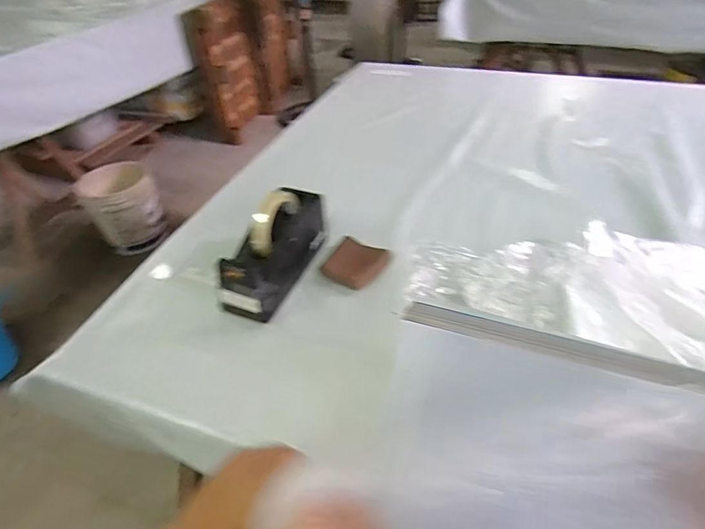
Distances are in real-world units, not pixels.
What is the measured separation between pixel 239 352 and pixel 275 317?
69 millimetres

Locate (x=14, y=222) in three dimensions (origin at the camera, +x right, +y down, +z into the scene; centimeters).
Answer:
(-167.1, -20.9, 222.0)

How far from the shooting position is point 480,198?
2.720ft

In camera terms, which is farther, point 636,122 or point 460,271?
point 636,122

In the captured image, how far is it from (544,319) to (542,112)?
2.673 ft

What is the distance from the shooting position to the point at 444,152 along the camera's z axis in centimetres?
97.1

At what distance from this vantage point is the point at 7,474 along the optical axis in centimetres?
138.4

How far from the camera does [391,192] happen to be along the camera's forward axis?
0.856m

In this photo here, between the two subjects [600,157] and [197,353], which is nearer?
[197,353]

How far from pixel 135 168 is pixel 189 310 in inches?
78.87

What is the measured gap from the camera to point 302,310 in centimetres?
62.1

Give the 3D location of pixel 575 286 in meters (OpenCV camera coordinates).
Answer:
(0.284, 0.028, 0.567)

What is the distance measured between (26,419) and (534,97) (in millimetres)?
1803

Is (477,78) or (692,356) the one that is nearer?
(692,356)

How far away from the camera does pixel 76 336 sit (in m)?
0.630

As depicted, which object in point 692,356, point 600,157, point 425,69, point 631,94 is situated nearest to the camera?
point 692,356

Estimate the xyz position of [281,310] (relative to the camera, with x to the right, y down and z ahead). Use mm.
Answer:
(-100, 65, 632)

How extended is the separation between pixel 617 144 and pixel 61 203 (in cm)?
246.4

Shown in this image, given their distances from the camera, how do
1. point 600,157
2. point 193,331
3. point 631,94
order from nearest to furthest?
point 193,331 → point 600,157 → point 631,94

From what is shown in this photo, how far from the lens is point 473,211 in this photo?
0.800 m

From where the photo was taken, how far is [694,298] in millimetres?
546

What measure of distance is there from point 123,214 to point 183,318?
166.5 centimetres

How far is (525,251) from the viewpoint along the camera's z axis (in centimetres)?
66.0
